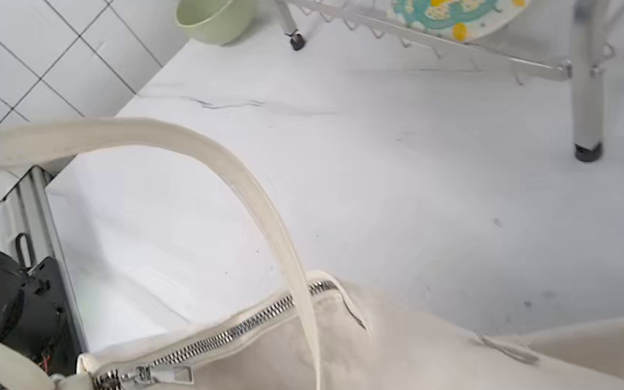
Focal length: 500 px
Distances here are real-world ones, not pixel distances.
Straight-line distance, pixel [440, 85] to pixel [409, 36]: 8.4 cm.
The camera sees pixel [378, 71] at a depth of 52.4 cm.
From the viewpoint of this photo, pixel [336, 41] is 57.0 cm away.
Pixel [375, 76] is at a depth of 52.3 cm.
